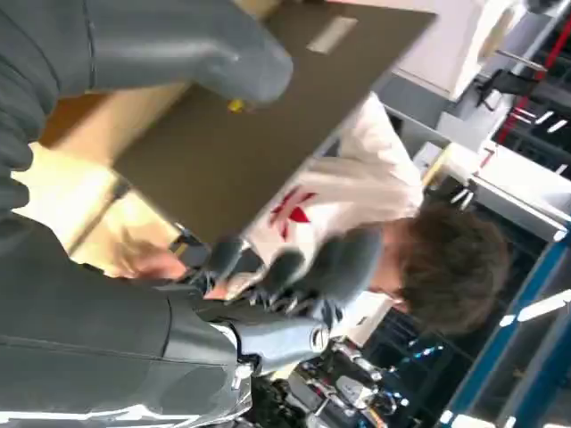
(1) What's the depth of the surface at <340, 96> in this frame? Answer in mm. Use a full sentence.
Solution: The z-distance from the camera to the surface at <340, 96> is 407 mm.
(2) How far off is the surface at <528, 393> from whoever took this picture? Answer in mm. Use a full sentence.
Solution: The camera is separated from the surface at <528, 393> by 3455 mm.
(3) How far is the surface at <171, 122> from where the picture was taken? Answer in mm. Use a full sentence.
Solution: The image puts the surface at <171, 122> at a depth of 498 mm.
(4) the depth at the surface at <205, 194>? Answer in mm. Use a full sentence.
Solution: The distance between the lens and the surface at <205, 194> is 401 mm.
